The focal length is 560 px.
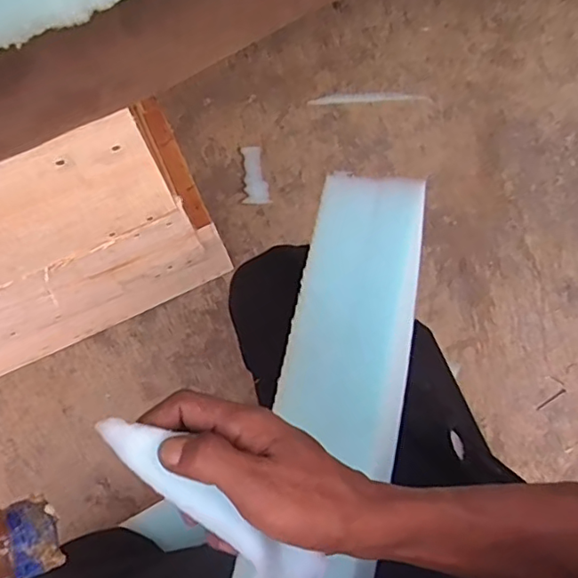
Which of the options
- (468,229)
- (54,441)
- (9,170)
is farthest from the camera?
(468,229)

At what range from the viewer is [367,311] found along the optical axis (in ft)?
1.643

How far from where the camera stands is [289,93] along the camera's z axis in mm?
912

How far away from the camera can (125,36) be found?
1.109 ft

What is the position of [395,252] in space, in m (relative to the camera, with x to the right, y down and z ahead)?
(0.094, -0.032, 0.497)

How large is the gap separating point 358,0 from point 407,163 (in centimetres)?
31.6

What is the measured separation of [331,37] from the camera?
93.1 centimetres

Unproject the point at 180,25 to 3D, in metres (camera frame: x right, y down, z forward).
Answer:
(-0.068, -0.165, 0.351)

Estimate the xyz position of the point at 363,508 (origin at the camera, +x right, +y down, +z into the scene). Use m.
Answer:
(0.040, 0.117, 0.300)

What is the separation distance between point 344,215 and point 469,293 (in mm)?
380

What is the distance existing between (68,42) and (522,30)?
857mm

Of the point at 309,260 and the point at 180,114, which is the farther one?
the point at 180,114

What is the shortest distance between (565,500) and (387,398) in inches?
6.87

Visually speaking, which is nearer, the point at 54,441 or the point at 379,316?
the point at 379,316

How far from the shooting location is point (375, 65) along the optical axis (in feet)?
3.028

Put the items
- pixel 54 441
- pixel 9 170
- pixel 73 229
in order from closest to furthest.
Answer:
pixel 9 170
pixel 73 229
pixel 54 441

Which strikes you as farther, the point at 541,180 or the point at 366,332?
the point at 541,180

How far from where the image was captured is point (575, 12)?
94.3cm

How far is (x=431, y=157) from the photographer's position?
34.37 inches

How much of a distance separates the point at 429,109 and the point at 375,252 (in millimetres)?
496

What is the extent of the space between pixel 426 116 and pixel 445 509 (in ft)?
2.347

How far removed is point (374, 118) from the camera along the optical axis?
89.4cm

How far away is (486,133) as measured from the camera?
2.927 feet
